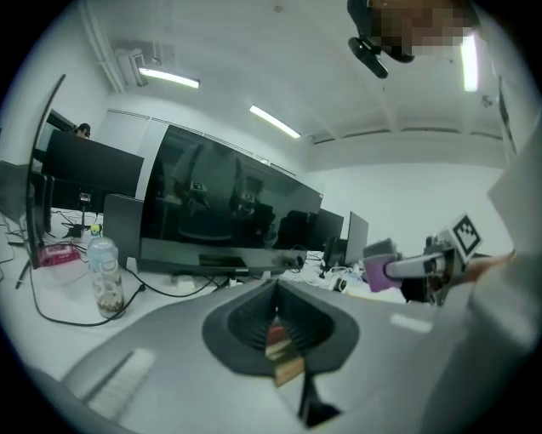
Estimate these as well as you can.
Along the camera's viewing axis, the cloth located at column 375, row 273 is 0.16 m out.
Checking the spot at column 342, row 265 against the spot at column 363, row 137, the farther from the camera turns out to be the spot at column 363, row 137.
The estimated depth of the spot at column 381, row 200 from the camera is 2.15 m.
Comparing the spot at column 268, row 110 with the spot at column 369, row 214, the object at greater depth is the spot at column 268, row 110.
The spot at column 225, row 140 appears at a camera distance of 2.72 m.
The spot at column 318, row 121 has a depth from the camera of 2.72 m.
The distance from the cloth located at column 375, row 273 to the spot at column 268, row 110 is 3.84 m.
